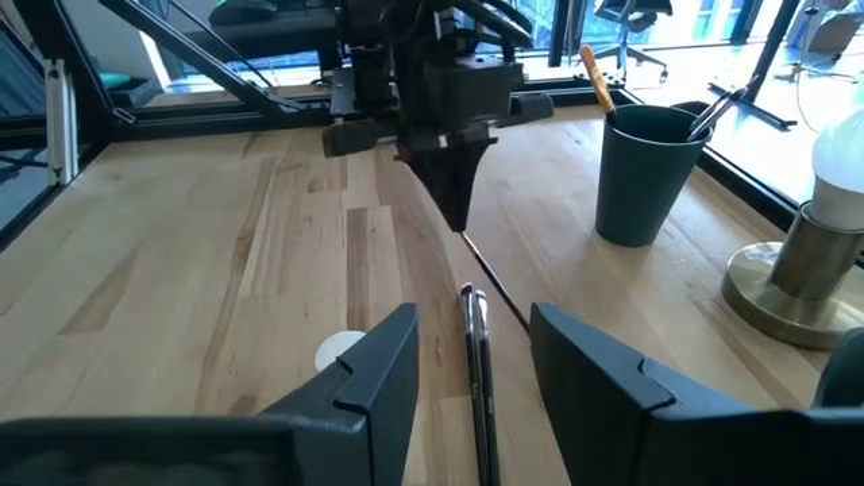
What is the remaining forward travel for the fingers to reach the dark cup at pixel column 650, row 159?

~23.8cm

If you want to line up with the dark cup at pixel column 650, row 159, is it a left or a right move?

right

